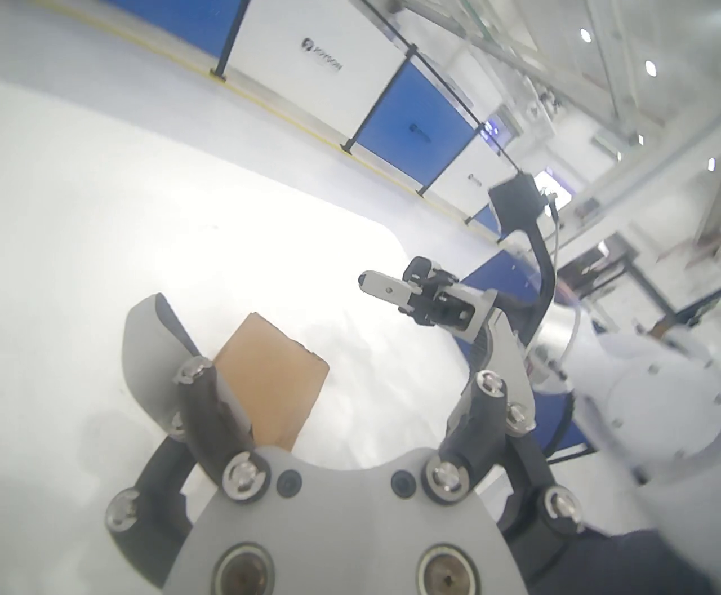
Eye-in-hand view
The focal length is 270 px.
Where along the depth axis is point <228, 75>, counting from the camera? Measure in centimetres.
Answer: Around 231.8 centimetres.
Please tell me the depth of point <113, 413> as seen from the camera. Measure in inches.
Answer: About 7.5 inches from the camera.
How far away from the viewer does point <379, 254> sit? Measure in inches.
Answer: 24.2 inches, roughly.
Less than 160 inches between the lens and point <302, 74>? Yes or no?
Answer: Yes
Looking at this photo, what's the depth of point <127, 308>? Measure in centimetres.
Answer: Around 24.0 centimetres.
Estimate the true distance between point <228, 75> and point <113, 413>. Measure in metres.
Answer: approx 3.115 metres
